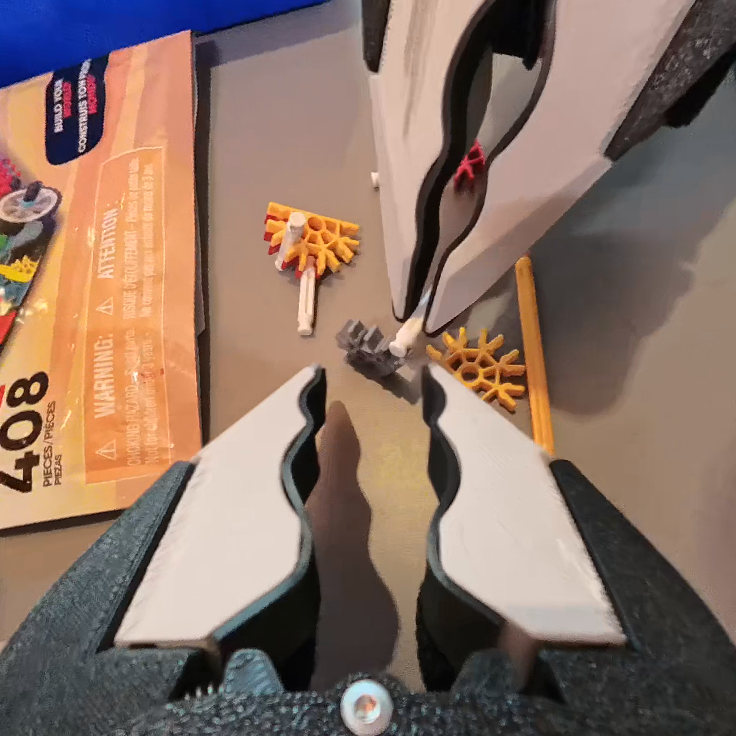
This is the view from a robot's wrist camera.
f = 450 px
The distance separating the grey connector at column 365, row 345 and the printed packet at column 11, row 286 is roughly 7 in.
Measured point to point, the yellow rod at column 532, row 351 and the white rod at column 307, row 303 are 3 in apart.
Looking through the camera, the grey connector at column 365, row 345 is about 6 in away.
The spot at pixel column 612, row 445 has a depth from the camera of 6 in.
The range from the camera to the printed packet at column 11, row 286 is 8 in.
The distance from the camera to the yellow rod at column 532, row 351 comes out to 6 in.
As far as I can tell, the yellow connector at column 480, row 362 is 7 in from the camera.
Seen from the camera, the spot at pixel column 492, row 477 lies at a depth of 3 in.
